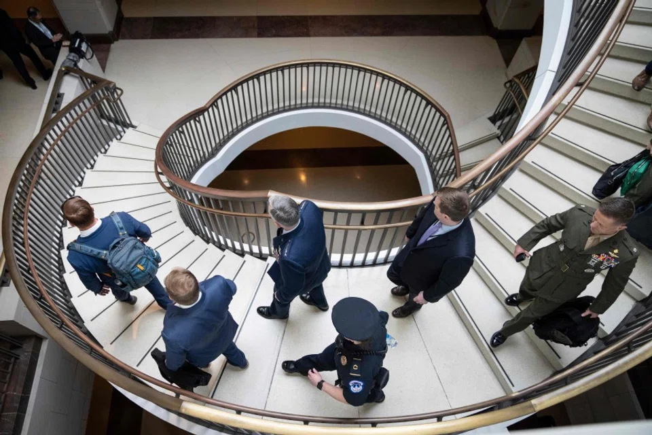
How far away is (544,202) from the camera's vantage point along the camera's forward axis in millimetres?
4438

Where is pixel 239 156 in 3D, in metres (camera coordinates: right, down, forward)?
(-2.37, -1.66, 11.09)

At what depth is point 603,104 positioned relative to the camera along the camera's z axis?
475 cm

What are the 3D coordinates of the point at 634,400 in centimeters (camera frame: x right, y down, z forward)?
(407, 242, 536)

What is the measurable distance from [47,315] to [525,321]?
12.9ft

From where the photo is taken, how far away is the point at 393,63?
31.4ft

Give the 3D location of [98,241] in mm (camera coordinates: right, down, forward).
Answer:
(-1926, 204, 3439)

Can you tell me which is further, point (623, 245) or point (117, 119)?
point (117, 119)

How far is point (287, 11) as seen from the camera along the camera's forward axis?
10508mm

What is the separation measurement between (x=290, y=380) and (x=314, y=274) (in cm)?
102

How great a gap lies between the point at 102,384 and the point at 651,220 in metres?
8.40

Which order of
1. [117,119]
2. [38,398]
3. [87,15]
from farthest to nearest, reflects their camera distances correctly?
[87,15], [117,119], [38,398]

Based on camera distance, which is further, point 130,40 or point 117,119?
point 130,40

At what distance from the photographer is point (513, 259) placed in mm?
4273

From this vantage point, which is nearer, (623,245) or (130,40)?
(623,245)

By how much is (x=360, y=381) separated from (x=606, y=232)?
76.7 inches

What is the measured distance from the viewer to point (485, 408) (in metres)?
3.45

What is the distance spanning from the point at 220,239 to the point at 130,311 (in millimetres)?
1399

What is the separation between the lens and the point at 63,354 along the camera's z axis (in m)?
5.48

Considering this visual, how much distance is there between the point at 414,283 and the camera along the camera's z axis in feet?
11.5

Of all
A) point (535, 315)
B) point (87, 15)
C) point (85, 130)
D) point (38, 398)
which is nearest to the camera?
point (535, 315)

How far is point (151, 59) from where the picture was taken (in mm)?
9391

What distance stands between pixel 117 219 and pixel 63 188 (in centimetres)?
263
